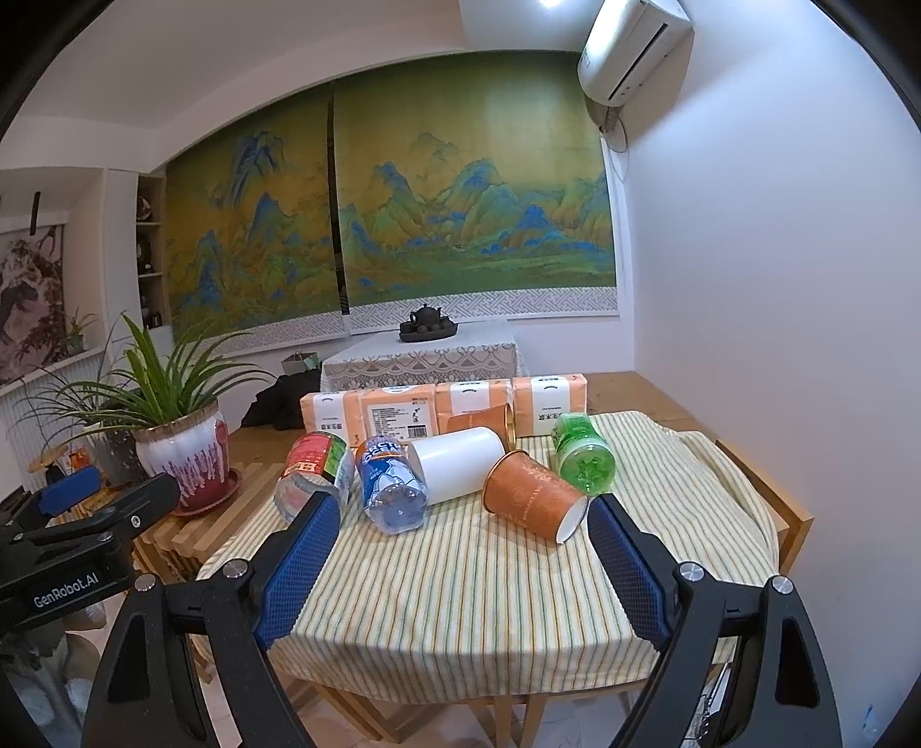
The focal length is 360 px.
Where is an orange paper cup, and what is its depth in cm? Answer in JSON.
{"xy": [522, 492], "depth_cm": 31.1}
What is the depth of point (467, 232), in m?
1.690
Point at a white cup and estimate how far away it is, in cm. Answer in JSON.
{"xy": [455, 463], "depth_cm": 37.0}
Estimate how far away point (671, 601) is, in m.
0.062
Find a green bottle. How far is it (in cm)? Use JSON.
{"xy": [583, 461], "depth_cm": 36.0}
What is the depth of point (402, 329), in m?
1.459
